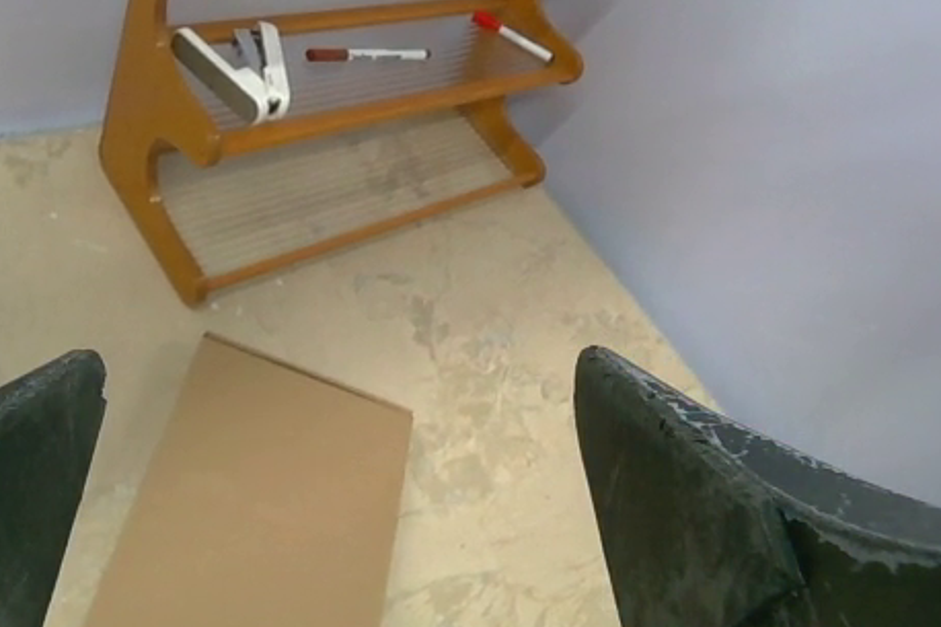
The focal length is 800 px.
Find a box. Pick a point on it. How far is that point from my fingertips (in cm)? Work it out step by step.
Where the fingertips would meet: at (338, 367), depth ≈ 14.8 cm
Box: at (241, 591), depth ≈ 51.2 cm
Ahead = object depth - fingertip depth = 51.2 - 14.8 = 36.4 cm
Right of the fingertips ≈ -8.3 cm
Down from the fingertips ≈ 20.5 cm
Straight-line distance = √(ahead² + right² + down²) = √(36.4² + (-8.3)² + 20.5²) = 42.6 cm
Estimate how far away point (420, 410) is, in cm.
73.2
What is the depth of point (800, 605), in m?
0.071
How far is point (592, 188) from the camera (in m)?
1.008
